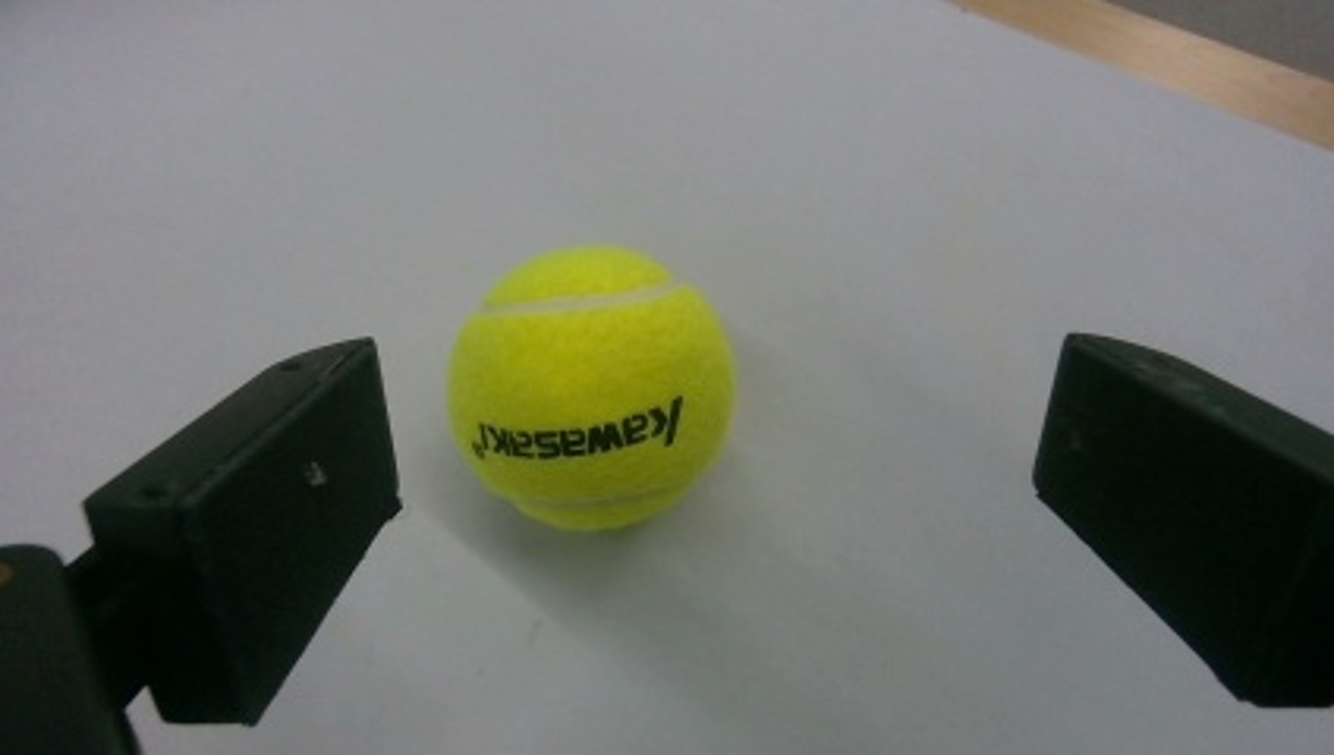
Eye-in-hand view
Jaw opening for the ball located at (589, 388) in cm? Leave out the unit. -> 5.9
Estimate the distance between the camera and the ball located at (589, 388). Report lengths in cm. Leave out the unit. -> 13.2
